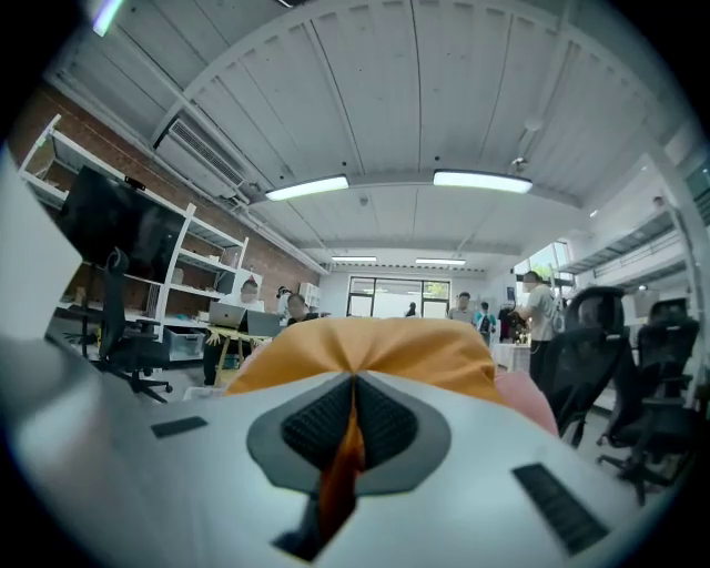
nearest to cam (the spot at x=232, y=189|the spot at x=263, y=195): The spot at x=232, y=189
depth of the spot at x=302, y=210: 319 centimetres
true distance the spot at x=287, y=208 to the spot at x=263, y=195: 57 centimetres
